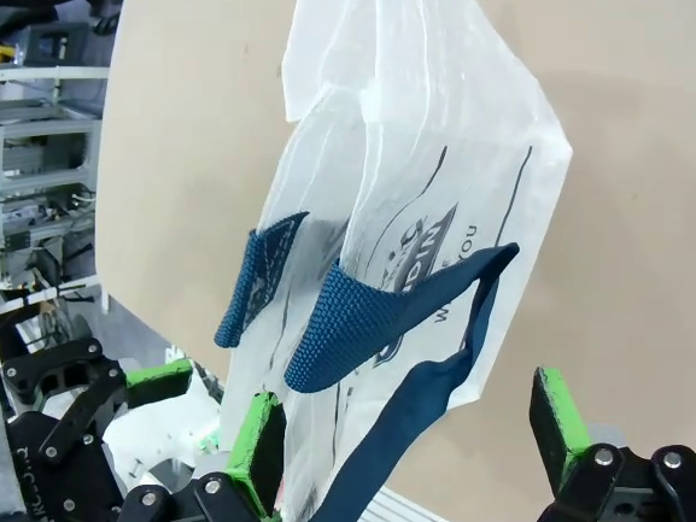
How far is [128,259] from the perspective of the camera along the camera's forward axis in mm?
642

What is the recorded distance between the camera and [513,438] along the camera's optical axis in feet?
1.22

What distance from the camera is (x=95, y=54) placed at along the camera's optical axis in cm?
206.3

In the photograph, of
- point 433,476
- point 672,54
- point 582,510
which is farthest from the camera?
point 433,476

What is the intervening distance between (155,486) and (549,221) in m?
0.32

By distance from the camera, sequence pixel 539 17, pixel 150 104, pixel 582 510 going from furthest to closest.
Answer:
pixel 150 104, pixel 539 17, pixel 582 510

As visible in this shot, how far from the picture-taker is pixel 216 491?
3.54 inches

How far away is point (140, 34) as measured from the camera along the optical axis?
0.54 m

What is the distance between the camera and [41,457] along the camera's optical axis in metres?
0.14

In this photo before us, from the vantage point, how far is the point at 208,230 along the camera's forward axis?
527mm

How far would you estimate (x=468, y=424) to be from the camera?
0.40 m

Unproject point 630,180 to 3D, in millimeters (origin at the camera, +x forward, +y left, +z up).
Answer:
(284, -216, 65)

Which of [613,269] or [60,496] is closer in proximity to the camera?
[60,496]

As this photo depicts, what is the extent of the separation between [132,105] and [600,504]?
0.69 meters

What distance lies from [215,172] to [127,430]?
1.662 ft

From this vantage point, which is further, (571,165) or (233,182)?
(233,182)

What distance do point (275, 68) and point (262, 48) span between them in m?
0.03

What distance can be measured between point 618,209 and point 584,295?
76 mm

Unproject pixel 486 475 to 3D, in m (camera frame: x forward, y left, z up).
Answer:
(0.395, -0.142, -0.219)

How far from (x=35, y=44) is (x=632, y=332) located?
3.12 metres

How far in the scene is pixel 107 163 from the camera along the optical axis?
62.6 centimetres

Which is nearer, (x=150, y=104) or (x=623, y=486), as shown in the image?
(x=623, y=486)

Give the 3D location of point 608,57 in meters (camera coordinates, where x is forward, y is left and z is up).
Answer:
(0.271, -0.200, 0.161)
